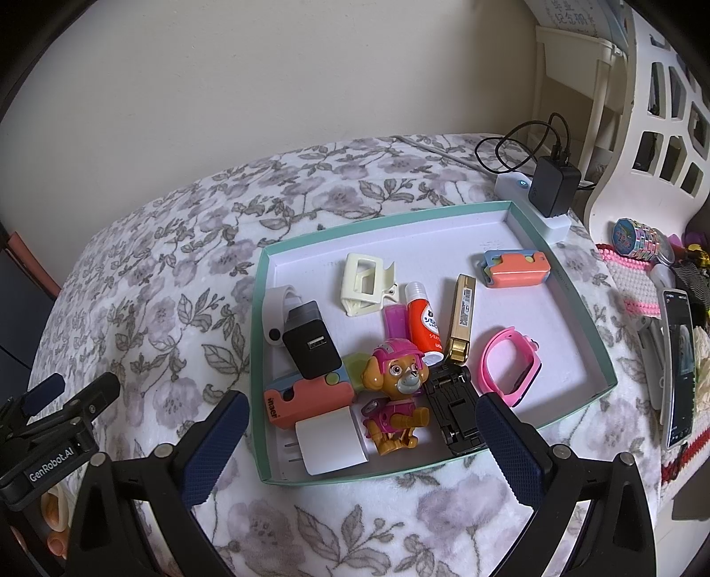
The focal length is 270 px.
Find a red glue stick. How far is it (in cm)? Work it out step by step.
Position in the image: (422, 325)
Edges: (409, 326), (435, 320)
Apparent span = √((435 − 409)² + (326 − 320)²) = 27 px
Real span ≈ 2.1 cm
Depth = focal length × real span ÷ apparent span = 270 × 2.1 ÷ 27 = 21.0 cm
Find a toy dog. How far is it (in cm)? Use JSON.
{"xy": [395, 369], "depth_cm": 17.3}
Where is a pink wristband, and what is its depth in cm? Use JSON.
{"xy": [526, 345], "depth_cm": 19.5}
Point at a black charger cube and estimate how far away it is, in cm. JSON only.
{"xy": [553, 187], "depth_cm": 21.6}
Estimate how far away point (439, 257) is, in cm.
27.1
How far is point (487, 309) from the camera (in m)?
0.232
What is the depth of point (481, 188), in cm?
32.7
